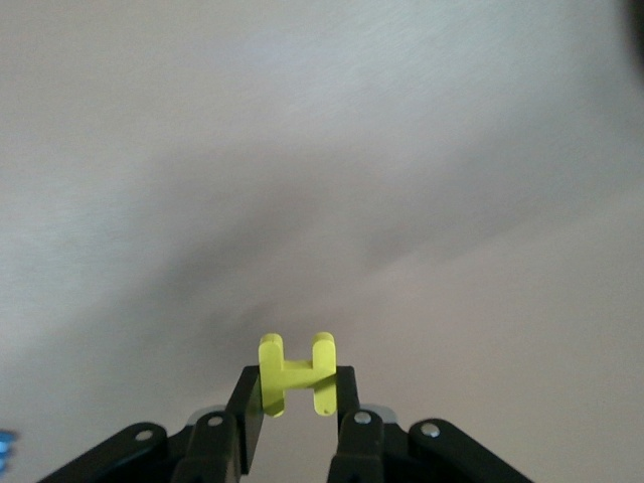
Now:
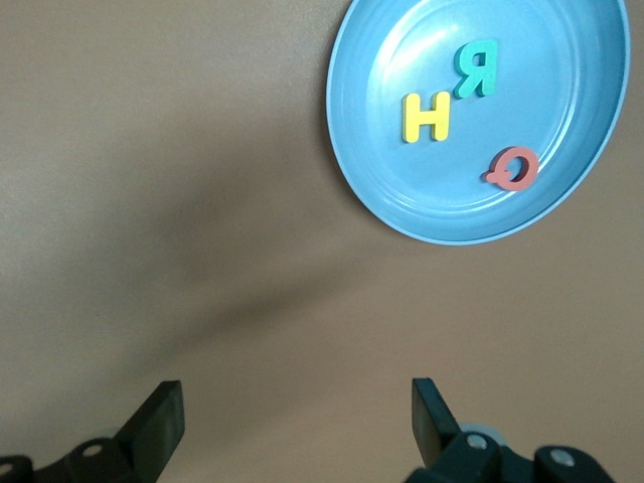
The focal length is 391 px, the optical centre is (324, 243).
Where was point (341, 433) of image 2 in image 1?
[591, 395]
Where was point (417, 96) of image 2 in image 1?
out of view
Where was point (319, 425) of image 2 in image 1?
[566, 383]
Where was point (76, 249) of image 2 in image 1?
[321, 143]
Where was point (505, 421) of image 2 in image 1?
out of view
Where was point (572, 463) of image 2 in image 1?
on the gripper
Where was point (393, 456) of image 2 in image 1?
out of view
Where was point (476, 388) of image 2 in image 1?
out of view
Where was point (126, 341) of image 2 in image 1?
[359, 267]
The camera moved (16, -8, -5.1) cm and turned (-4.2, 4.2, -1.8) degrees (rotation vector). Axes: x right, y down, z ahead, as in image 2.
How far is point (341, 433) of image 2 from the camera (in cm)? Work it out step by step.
Same point in image 1: (591, 395)
Lens distortion: small
Without the rotation = (591, 395) rotated by (4.2, -4.2, 1.8) degrees = (541, 364)
Disparity in x = 541 - 341 = 200 px
Pixels from centre = 541 - 324 = 217 px
Depth = (focal length * move right - pixels from centre * move ahead) / disparity = (391 * 16 - 217 * (-5.1)) / 200 = (6256 - (-1106.7)) / 200 = 7362.7 / 200 = 36.8 cm
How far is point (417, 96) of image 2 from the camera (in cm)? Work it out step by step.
Same point in image 1: out of view, so can't triangulate
Depth by eye ~ 25.5 cm
